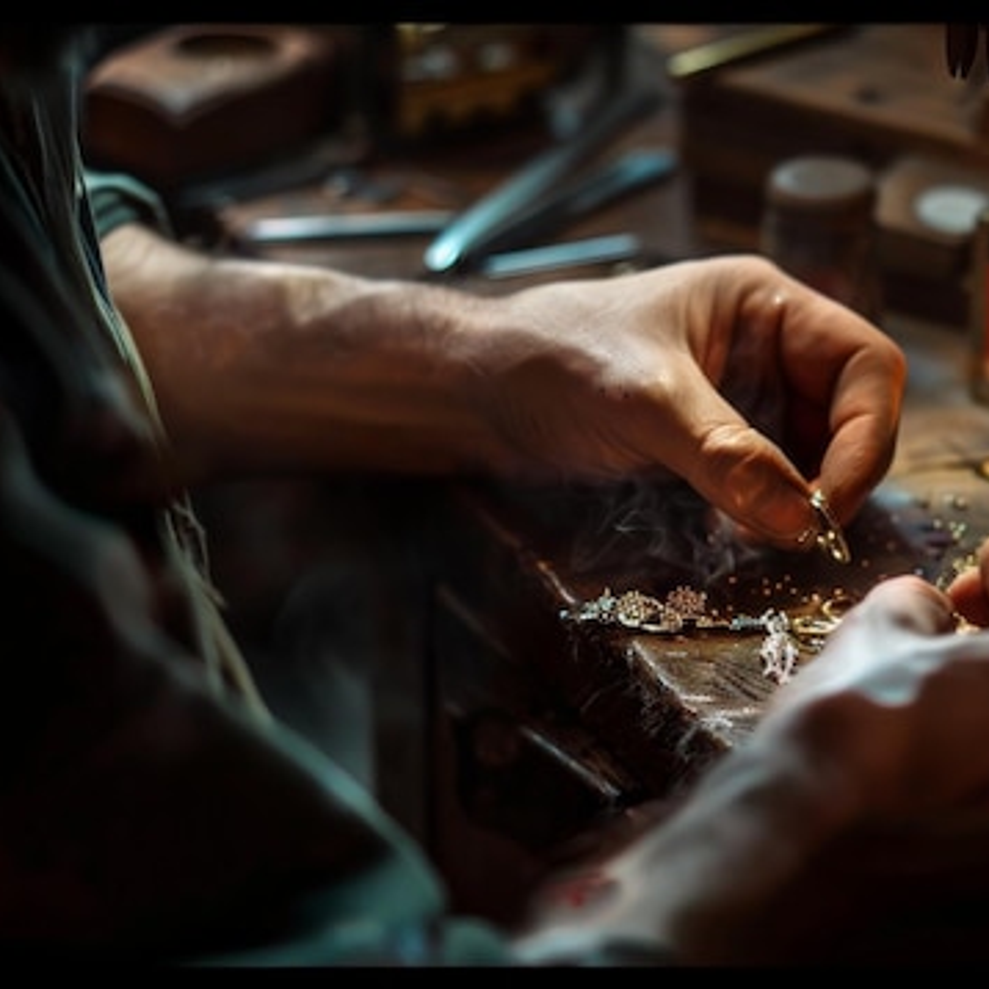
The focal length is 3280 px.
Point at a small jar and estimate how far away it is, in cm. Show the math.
Pixel: (824, 227)
Opposite edges: (794, 158), (874, 321)
Apparent size = √((874 - 794)² + (321 - 158)²) = 182 px
Actual size ≈ 5.5 cm
Depth = focal length × actual size / apparent size = 3280 × 5.5 / 182 = 99.1 cm
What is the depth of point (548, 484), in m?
0.930
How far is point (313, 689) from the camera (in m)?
1.092
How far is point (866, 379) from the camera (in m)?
0.898
